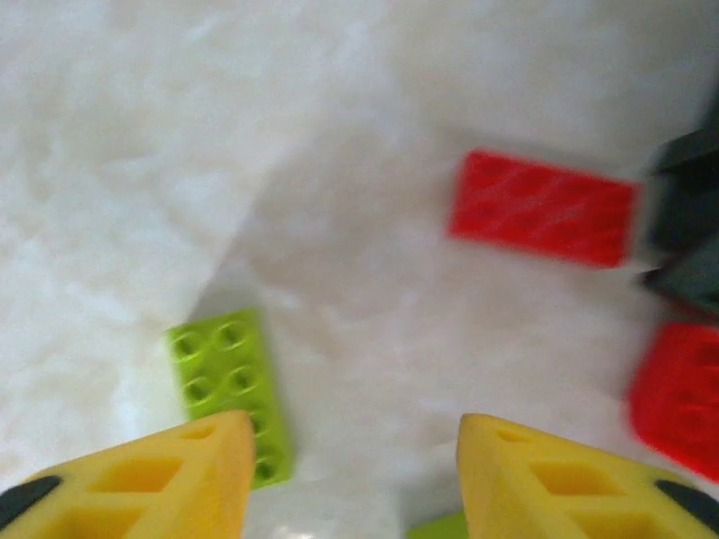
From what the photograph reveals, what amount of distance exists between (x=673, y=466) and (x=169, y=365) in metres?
0.21

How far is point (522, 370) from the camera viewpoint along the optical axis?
177mm

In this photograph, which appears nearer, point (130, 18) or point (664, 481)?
point (664, 481)

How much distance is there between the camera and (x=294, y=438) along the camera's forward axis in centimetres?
17.5

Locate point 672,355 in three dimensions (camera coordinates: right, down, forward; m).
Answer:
(0.120, 0.031, 0.163)

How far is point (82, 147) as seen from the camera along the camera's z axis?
17.9 cm

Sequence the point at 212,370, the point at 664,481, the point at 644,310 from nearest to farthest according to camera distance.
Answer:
1. the point at 664,481
2. the point at 212,370
3. the point at 644,310

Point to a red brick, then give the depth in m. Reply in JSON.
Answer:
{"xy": [542, 207], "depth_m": 0.160}

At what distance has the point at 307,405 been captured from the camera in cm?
17.6

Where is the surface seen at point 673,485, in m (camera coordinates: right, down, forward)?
(0.046, 0.030, 0.063)

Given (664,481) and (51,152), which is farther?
(51,152)

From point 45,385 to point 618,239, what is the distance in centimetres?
22.8

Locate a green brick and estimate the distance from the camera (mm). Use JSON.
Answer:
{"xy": [230, 387], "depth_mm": 157}

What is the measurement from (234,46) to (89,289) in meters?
0.12

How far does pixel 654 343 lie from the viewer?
0.18 m

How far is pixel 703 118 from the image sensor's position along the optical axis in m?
0.18

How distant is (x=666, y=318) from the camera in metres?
0.18

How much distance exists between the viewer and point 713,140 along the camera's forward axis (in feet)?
0.48

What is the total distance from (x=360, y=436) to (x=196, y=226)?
0.351 feet
